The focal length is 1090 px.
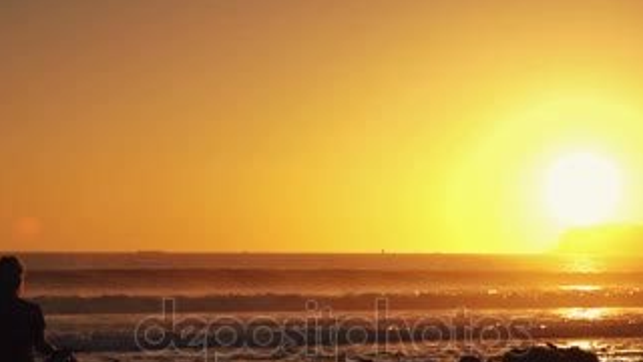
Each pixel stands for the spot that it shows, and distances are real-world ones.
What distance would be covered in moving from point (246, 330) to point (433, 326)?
7389mm

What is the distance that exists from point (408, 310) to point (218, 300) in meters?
9.40

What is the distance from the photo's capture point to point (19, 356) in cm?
1111

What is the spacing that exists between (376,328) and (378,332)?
64.0 inches

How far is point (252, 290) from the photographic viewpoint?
6959 cm

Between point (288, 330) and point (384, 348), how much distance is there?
809 cm

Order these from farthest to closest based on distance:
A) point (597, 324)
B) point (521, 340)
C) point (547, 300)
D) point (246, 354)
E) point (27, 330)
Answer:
point (547, 300)
point (597, 324)
point (521, 340)
point (246, 354)
point (27, 330)

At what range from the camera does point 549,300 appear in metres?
62.2

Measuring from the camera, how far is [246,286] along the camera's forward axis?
235 feet

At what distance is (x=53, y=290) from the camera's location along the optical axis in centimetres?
6066

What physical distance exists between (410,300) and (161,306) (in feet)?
51.2

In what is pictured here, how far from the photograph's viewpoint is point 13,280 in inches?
442

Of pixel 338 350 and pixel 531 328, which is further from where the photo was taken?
pixel 531 328

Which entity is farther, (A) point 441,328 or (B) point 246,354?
(A) point 441,328

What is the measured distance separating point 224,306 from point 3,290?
39.6 metres

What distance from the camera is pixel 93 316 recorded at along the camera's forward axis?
43.5m

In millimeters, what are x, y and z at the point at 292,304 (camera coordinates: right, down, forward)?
(-1426, 6062, 53451)

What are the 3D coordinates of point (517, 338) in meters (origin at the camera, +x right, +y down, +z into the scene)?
(6.57, 5.30, 36.50)

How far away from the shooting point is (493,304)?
57.9 meters

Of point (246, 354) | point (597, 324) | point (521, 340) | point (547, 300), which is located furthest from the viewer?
point (547, 300)

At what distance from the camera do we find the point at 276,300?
180ft

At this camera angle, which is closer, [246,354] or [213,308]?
[246,354]

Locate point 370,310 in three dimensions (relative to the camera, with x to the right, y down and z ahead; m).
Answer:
(2.35, 6.20, 52.09)
